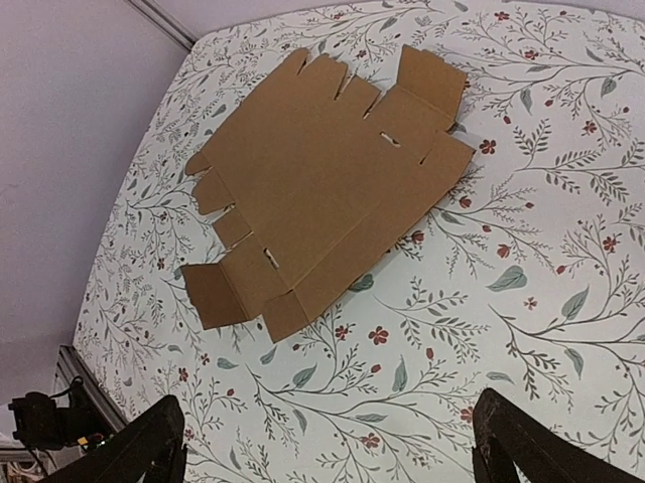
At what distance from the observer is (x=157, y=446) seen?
72mm

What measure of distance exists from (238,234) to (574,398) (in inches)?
14.78

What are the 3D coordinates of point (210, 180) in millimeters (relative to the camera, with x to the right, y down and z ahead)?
(-154, -80, 444)

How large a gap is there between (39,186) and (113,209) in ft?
0.522

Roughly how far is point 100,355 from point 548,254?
0.648 meters

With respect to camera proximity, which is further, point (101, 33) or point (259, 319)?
point (101, 33)

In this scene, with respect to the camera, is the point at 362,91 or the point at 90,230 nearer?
the point at 362,91

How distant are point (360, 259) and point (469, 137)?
0.157 meters

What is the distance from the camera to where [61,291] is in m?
0.549

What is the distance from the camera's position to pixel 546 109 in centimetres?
26.8

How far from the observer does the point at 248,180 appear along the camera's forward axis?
0.413 m

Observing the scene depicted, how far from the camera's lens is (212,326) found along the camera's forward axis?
1.016 feet

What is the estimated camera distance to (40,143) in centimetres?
46.1

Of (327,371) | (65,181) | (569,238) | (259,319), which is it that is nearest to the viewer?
(569,238)

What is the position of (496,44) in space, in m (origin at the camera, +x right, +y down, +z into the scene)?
(0.193, -0.219, 0.310)

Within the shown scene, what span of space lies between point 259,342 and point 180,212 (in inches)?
9.25

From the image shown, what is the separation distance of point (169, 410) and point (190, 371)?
34.1 centimetres

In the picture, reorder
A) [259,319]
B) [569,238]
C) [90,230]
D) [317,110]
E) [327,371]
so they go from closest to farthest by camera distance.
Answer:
1. [569,238]
2. [327,371]
3. [259,319]
4. [317,110]
5. [90,230]

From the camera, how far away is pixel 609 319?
20.2 cm

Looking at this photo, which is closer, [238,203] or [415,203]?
[415,203]

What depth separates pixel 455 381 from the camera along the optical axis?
25.0 cm

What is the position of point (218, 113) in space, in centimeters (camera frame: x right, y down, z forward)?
(-16.5, -19.7, 49.4)

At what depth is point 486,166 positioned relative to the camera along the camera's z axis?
0.285 m
